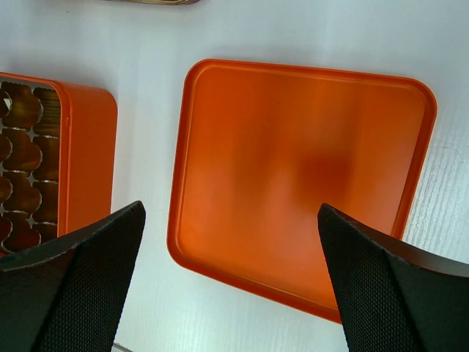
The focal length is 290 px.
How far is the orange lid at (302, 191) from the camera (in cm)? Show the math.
Real size ≈ 19.2 cm
Edge pixels: (173, 176), (410, 204)
Apparent size = √((410 - 173)² + (204 - 176)²) = 239 px
Depth = focal length · real size / apparent size = 290 · 19.2 / 239 = 23.3 cm
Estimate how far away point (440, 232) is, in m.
0.20
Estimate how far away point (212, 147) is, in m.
0.25
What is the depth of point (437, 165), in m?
0.19
